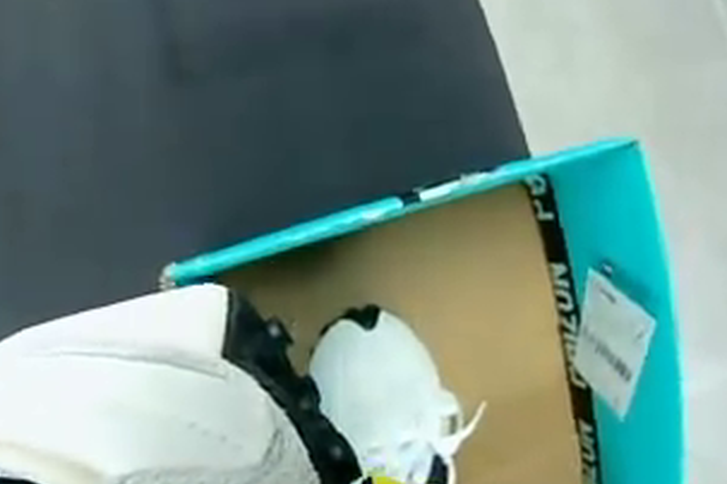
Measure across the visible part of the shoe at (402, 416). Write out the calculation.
True size ≈ 13.2 cm
Edges: (325, 334), (455, 472)
Size in the image = sqrt((455 - 325)^2 + (472 - 334)^2) = 190 px
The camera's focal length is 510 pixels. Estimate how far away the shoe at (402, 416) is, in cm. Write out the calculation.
Distance = focal length * true size / size in the image = 510 * 13.2 / 190 = 35.4 cm
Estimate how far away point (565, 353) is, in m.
0.423
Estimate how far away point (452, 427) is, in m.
0.341
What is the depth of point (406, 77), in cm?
39.6
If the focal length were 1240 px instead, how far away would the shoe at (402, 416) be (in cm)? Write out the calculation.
Distance = focal length * true size / size in the image = 1240 * 13.2 / 190 = 86.1 cm
